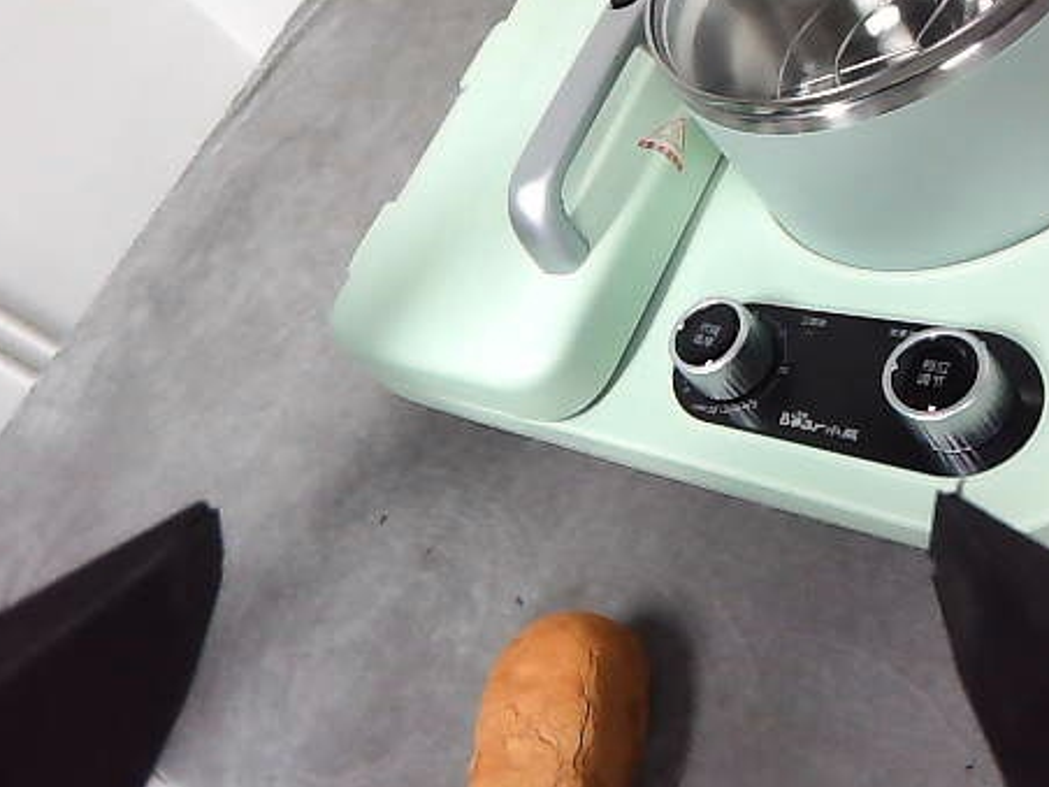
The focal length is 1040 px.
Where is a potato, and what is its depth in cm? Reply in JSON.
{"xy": [565, 709], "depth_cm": 36.1}
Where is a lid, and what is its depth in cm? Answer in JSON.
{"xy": [785, 35], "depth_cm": 36.9}
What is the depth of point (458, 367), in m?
0.43
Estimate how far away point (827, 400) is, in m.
0.35
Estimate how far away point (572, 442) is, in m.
0.43
